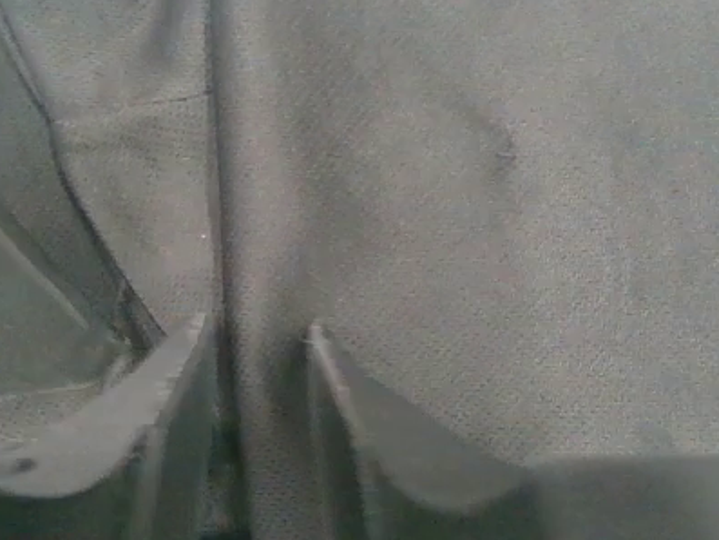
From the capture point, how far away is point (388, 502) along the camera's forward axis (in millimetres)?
59

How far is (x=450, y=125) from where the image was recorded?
6.49 inches

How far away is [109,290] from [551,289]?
100mm

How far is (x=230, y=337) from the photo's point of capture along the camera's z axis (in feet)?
0.519

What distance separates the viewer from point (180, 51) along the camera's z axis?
0.160m

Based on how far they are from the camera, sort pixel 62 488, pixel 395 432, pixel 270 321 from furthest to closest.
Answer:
pixel 270 321
pixel 395 432
pixel 62 488

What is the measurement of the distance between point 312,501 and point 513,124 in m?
0.094

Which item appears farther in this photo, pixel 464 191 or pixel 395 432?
pixel 464 191

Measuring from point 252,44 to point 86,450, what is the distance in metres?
0.108

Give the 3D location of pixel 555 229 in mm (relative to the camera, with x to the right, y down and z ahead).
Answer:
(43, -9, 164)

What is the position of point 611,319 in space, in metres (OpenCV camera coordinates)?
(0.054, 0.011, 0.164)

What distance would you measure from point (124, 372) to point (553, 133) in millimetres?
110

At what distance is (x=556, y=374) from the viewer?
0.162 metres

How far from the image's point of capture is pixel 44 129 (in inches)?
6.11

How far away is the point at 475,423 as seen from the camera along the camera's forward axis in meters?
0.161

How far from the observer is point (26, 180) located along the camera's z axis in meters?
0.155

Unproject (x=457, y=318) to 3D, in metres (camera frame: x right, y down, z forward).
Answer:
(0.021, 0.010, 0.161)

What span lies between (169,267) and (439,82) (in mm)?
75

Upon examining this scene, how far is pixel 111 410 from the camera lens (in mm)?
91

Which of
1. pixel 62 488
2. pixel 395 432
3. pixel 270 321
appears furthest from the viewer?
pixel 270 321

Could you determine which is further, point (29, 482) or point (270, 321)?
point (270, 321)

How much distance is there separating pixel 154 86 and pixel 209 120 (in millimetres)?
15

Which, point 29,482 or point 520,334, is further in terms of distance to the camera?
point 520,334
